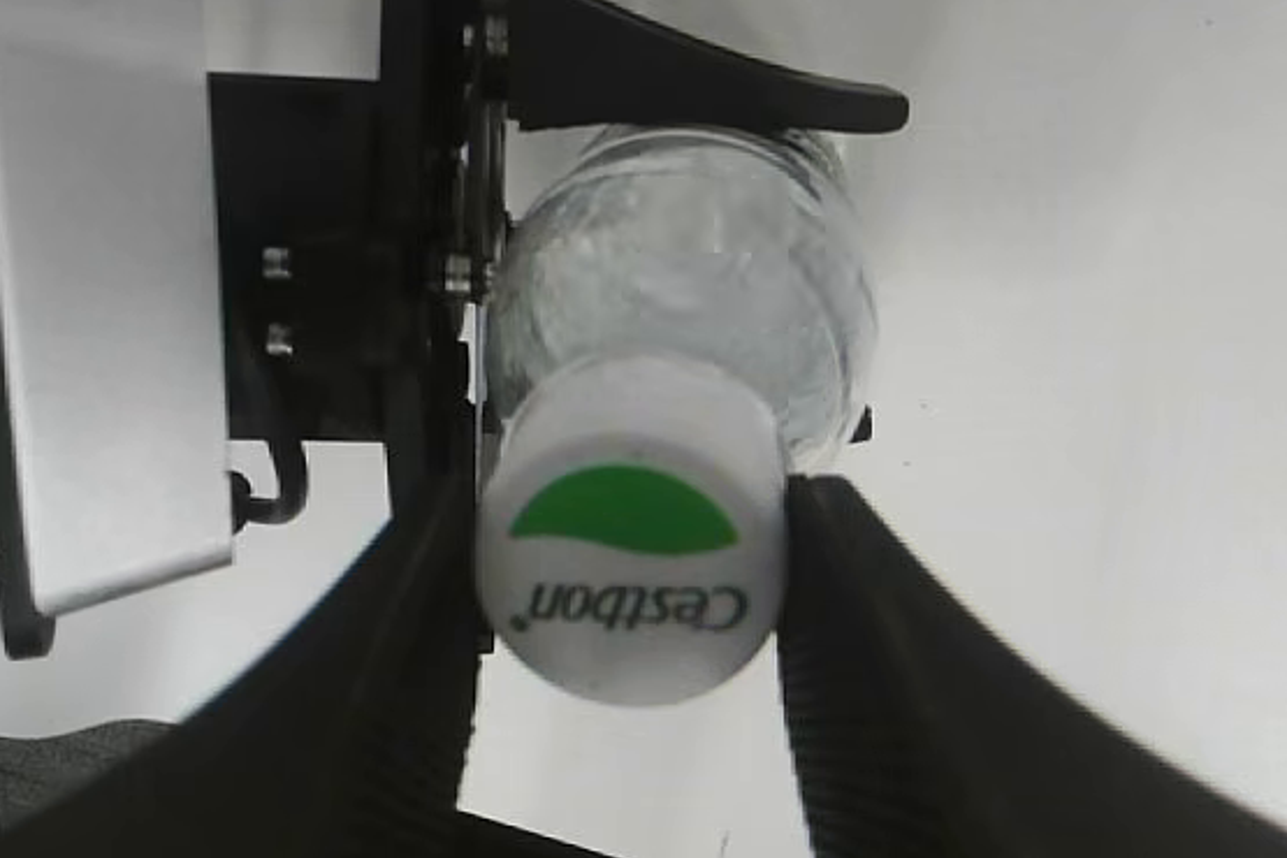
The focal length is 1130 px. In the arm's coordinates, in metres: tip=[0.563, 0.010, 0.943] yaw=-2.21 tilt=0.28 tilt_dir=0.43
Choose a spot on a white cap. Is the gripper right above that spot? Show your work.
White cap: at (631, 509)
Where the gripper would land: (634, 560)
Error right in the picture ≈ 0.002 m
Error up in the picture ≈ 0.012 m
Picture right, in the arm's axes = (cos(yaw), sin(yaw)) = (cos(-2.21), sin(-2.21)) = (-0.597, -0.803)
Picture up, in the arm's axes = (-sin(yaw), cos(yaw)) = (0.803, -0.597)
Move = error right * picture right + error up * picture up = 0.002 * (-0.597, -0.803) + 0.012 * (0.803, -0.597) = (0.008, -0.009) m
New position = tip + move = (0.563, 0.010) + (0.008, -0.009) = (0.571, 0.001) m
Distance to move = sqrt(0.008^2 + (-0.009)^2) = 0.012 m
Lined up (within 0.02 m)? 0.012 < 0.02, so yes
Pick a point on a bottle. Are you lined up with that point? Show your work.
Bottle: at (682, 318)
Where the gripper would land: (634, 560)
Error right in the picture ≈ -0.003 m
Error up in the picture ≈ 0.014 m
Picture right, in the arm's axes = (cos(yaw), sin(yaw)) = (cos(-2.21), sin(-2.21)) = (-0.597, -0.803)
Picture up, in the arm's axes = (-sin(yaw), cos(yaw)) = (0.803, -0.597)
Move = error right * picture right + error up * picture up = -0.003 * (-0.597, -0.803) + 0.014 * (0.803, -0.597) = (0.013, -0.006) m
New position = tip + move = (0.563, 0.010) + (0.013, -0.006) = (0.576, 0.004) m
Distance to move = sqrt(0.013^2 + (-0.006)^2) = 0.014 m
Lined up (within 0.02 m)? 0.014 < 0.02, so yes
